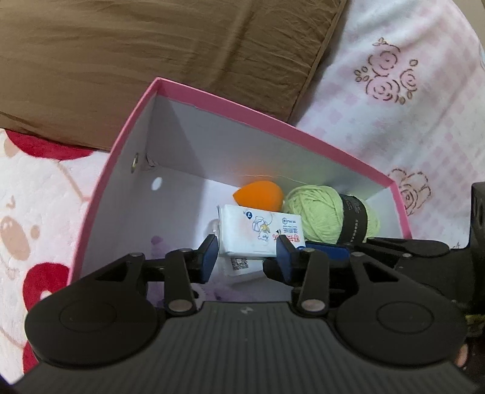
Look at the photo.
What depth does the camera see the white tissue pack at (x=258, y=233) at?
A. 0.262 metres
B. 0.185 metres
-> B.
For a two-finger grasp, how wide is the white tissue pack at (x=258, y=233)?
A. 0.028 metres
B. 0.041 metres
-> B.
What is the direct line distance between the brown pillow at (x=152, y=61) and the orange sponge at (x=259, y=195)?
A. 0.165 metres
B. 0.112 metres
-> A.
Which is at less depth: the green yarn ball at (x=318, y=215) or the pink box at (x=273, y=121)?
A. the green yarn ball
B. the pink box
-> B.
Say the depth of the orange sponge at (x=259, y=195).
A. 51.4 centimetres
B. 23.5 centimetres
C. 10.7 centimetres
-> B.
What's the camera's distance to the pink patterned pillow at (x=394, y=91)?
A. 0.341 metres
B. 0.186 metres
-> B.
